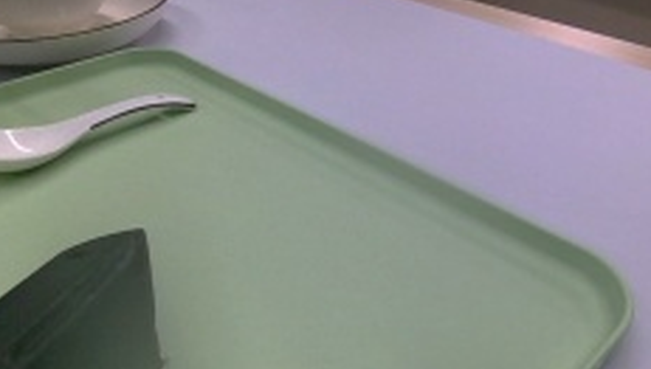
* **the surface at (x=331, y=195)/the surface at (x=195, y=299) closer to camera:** surface at (x=195, y=299)
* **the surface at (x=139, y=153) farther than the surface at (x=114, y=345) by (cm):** 26.3
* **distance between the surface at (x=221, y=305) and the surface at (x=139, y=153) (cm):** 13.4
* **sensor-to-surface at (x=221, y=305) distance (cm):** 24.1
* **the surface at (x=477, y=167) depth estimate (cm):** 32.1
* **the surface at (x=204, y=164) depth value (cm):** 33.0
